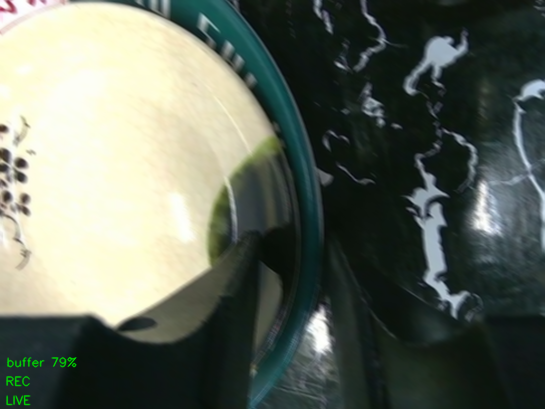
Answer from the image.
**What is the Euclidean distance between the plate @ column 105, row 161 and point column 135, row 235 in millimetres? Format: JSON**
{"estimate_mm": 31}

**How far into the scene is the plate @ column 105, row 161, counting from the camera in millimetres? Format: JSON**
{"estimate_mm": 174}

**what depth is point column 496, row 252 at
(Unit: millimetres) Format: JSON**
{"estimate_mm": 139}

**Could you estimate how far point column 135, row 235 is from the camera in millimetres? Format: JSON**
{"estimate_mm": 177}

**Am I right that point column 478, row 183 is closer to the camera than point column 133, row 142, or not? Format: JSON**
{"estimate": true}

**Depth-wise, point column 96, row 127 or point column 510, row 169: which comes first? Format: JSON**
{"estimate": "point column 510, row 169"}

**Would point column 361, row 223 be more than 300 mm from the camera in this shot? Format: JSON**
{"estimate": false}

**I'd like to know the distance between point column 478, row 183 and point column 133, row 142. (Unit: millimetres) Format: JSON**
{"estimate_mm": 124}

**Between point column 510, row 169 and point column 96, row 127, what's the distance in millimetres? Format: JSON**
{"estimate_mm": 149}

